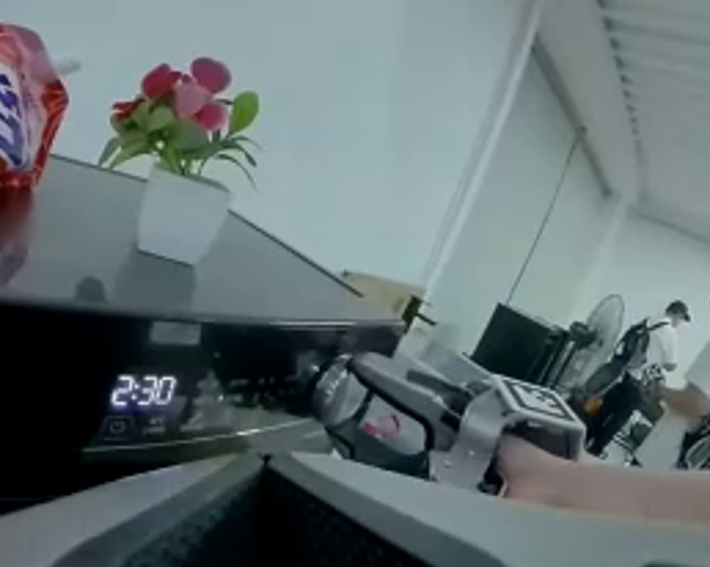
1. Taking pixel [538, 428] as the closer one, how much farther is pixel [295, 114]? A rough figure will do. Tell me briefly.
My estimate is 0.83 m.
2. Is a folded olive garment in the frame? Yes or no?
no
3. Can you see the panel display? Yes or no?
yes
